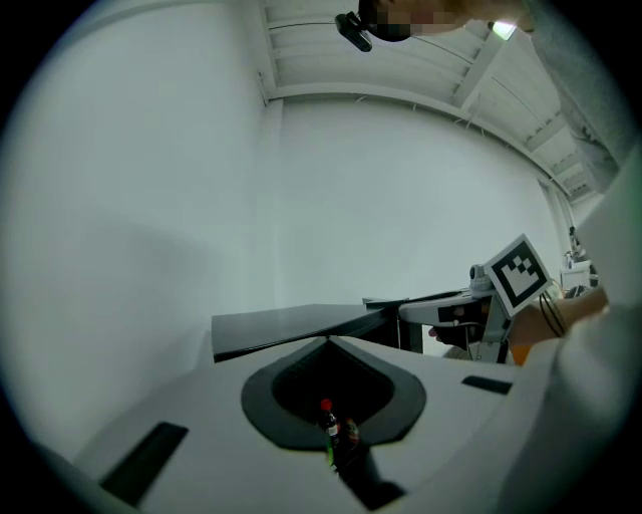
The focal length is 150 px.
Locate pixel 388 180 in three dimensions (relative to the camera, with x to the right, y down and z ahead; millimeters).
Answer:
(420, -510, 880)

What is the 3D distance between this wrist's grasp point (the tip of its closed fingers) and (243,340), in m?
0.124

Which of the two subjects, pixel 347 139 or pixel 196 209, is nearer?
pixel 196 209

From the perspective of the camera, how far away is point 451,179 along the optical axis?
3.005 feet

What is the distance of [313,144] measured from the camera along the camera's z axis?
920 mm

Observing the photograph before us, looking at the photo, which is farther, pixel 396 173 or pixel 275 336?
pixel 396 173

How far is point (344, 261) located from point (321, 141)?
2.882 ft

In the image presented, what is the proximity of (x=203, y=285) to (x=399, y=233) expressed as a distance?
951mm

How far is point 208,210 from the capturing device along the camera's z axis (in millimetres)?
447

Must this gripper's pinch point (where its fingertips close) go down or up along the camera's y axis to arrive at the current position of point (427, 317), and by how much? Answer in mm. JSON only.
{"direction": "down", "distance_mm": 25}

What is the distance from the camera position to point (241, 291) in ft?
2.070

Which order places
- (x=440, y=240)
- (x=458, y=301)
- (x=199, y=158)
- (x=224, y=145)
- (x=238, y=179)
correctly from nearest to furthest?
(x=458, y=301)
(x=199, y=158)
(x=224, y=145)
(x=238, y=179)
(x=440, y=240)

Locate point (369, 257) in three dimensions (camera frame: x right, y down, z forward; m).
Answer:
(0.244, -0.005, 0.792)

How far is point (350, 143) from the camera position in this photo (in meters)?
0.931

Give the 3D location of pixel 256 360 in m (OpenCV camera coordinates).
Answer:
(-0.037, 0.056, 0.070)

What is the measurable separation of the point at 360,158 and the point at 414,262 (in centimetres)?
76.4

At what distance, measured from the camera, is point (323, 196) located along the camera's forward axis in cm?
84.5

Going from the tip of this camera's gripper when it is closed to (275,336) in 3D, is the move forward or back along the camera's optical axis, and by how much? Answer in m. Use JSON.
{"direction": "forward", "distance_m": 0.062}

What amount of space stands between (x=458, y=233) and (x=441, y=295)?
983 mm

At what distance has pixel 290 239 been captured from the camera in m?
0.796

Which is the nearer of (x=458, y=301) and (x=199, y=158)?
(x=458, y=301)

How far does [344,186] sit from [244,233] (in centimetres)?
63.0

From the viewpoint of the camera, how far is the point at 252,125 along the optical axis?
0.755 meters

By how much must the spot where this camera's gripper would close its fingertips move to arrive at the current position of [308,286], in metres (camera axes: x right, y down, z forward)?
(-0.087, 0.090, 0.648)

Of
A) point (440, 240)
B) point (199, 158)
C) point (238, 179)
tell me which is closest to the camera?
point (199, 158)

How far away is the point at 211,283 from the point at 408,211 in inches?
41.86

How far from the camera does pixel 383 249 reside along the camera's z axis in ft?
2.628
